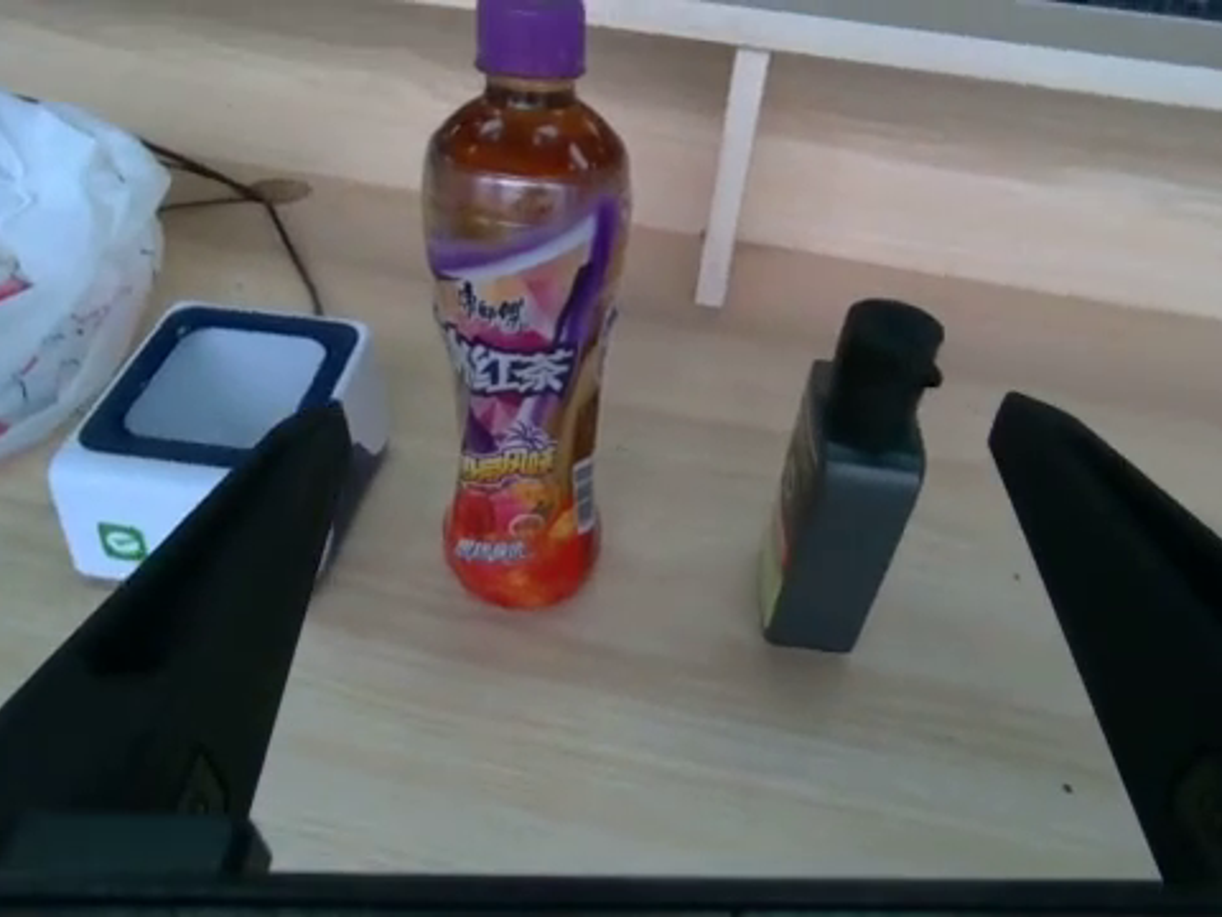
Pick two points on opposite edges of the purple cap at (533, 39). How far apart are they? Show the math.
Real size ≈ 2.8 cm
Edge pixels: (477, 39), (584, 39)
Apparent size = 584 - 477 = 107 px
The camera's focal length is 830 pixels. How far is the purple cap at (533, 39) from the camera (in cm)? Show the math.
Depth = focal length · real size / apparent size = 830 · 2.8 / 107 = 21.7 cm
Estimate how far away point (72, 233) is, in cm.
46.2
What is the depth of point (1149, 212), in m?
0.52
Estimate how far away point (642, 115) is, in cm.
55.9
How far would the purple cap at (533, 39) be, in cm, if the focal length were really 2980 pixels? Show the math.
Depth = focal length · real size / apparent size = 2980 · 2.8 / 107 = 78.0 cm
